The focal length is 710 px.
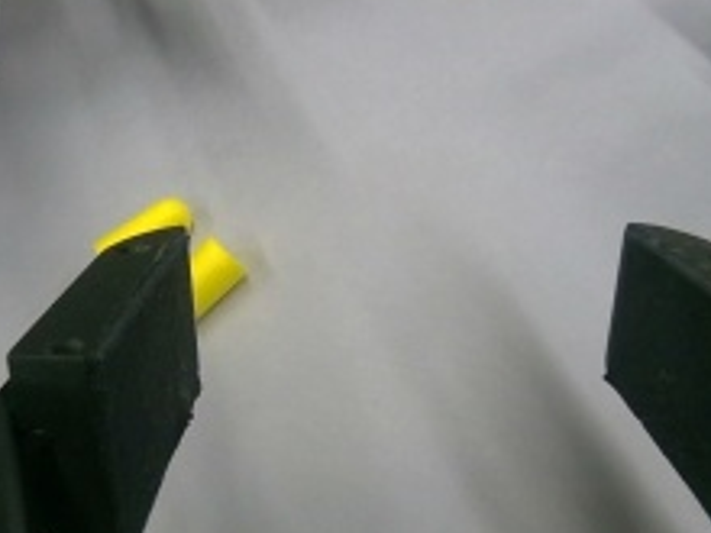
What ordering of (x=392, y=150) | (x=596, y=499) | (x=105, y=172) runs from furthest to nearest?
(x=105, y=172) > (x=392, y=150) > (x=596, y=499)

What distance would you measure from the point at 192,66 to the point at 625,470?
0.165 metres

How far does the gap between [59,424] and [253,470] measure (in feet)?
0.262

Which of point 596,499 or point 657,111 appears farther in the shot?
point 657,111

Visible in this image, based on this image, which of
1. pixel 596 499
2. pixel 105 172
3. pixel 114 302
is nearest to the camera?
pixel 114 302

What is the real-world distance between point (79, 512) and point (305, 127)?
134mm

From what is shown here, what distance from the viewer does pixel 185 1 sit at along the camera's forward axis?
9.12 inches

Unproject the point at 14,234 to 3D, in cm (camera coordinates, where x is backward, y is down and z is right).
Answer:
(-19.8, -0.9, -9.6)

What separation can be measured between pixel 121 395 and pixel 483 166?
11.5 centimetres

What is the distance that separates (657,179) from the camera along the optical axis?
0.504 ft

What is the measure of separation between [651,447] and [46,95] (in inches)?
7.99

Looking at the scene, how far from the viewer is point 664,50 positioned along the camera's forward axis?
171 millimetres

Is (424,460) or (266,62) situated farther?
(266,62)

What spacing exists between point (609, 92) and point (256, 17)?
10.9 centimetres

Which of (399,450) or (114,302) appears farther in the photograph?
(399,450)

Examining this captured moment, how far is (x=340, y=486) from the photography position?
13.8cm

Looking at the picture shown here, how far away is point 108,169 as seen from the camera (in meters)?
0.202

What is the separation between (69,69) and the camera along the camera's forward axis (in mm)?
231

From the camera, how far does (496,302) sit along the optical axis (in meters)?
0.149

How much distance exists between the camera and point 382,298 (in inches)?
6.17

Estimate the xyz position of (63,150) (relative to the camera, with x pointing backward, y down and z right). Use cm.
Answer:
(-21.1, -3.5, -8.8)

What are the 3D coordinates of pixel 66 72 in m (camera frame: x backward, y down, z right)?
(-0.230, -0.063, -0.094)

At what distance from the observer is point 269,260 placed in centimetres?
17.0
